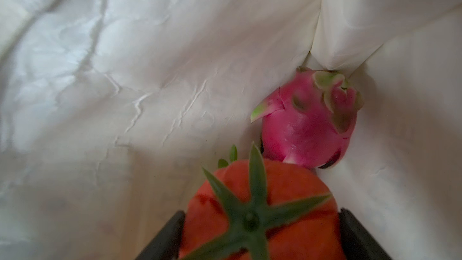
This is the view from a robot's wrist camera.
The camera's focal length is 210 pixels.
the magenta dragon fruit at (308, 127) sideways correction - 1.5 in right
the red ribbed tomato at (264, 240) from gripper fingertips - 1.0 in
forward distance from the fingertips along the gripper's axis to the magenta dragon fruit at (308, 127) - 3.0 in
